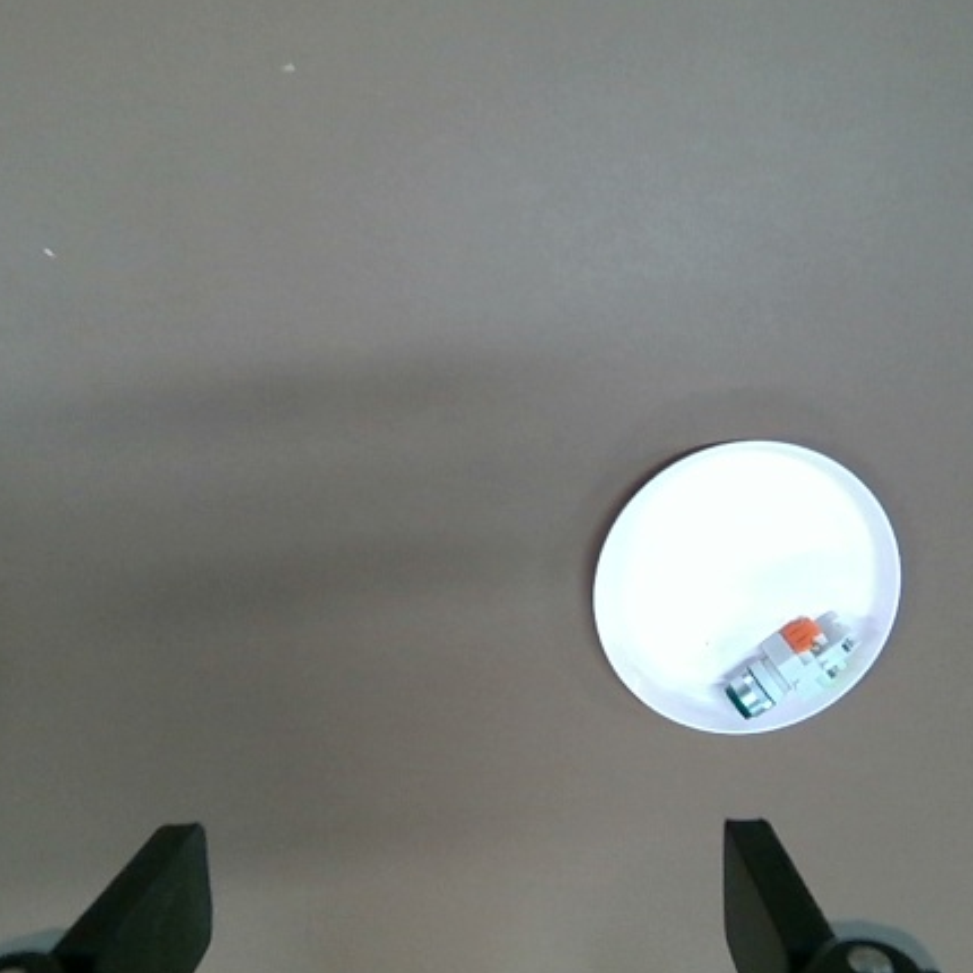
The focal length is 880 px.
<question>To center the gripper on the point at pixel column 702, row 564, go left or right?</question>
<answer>In the photo, the point at pixel column 702, row 564 is found to the right of the gripper.</answer>
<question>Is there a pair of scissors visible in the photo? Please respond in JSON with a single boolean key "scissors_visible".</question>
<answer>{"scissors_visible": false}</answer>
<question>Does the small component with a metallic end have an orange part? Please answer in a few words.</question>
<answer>Yes, it does.</answer>
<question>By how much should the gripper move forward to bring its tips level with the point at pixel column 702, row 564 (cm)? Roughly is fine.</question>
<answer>Ignoring sideways offset, the point at pixel column 702, row 564 is ahead of the fingertips along the gripper's pointing direction by 37 centimeters.</answer>
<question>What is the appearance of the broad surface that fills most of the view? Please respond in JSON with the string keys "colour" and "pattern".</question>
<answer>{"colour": "greyish brown", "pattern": "plain"}</answer>
